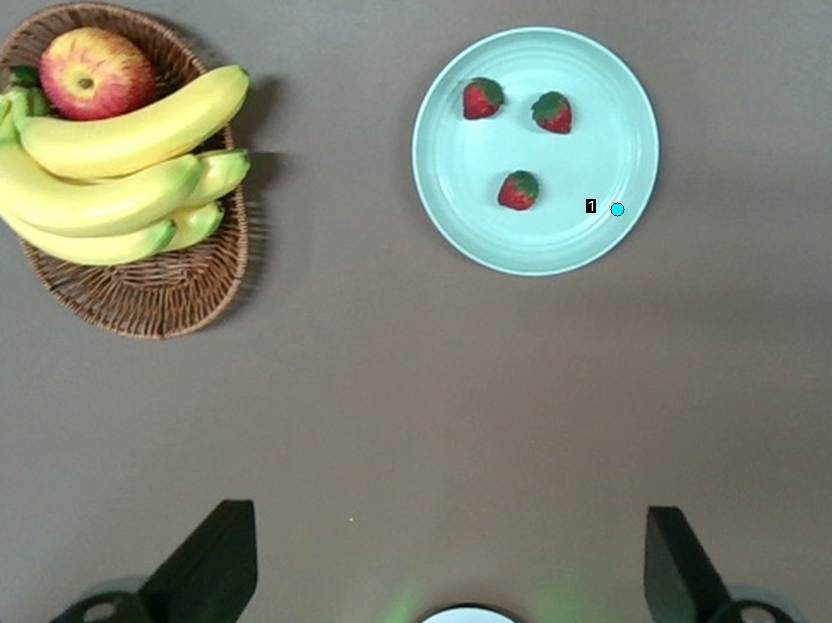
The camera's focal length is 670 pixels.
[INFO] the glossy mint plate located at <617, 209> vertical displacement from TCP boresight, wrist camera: Up by 10 cm.
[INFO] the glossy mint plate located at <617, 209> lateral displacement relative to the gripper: Right by 11 cm.
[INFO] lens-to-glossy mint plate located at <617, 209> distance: 56 cm.
